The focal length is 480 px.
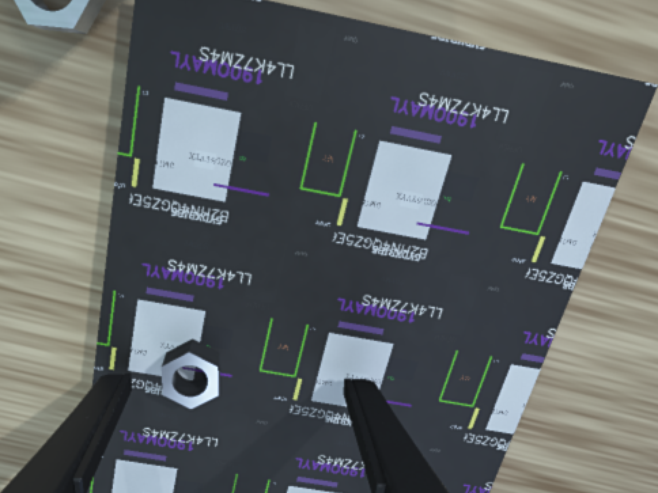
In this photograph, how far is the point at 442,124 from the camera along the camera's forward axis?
0.13 meters

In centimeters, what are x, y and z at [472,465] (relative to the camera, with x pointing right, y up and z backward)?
(4.5, -7.1, -16.6)

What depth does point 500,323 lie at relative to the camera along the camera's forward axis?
0.15 m

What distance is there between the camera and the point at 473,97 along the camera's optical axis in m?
0.13

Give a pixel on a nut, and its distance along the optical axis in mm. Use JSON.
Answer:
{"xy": [184, 386], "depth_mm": 137}

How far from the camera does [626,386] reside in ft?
0.58

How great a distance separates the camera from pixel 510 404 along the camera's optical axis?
16.1 cm

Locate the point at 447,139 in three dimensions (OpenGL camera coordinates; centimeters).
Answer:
(3.0, 2.8, -13.2)

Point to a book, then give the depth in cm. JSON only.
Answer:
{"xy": [329, 269], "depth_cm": 13.8}

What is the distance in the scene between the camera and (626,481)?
18.9 cm

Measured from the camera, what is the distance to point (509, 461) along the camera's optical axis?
0.589 ft

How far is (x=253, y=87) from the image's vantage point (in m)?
0.12
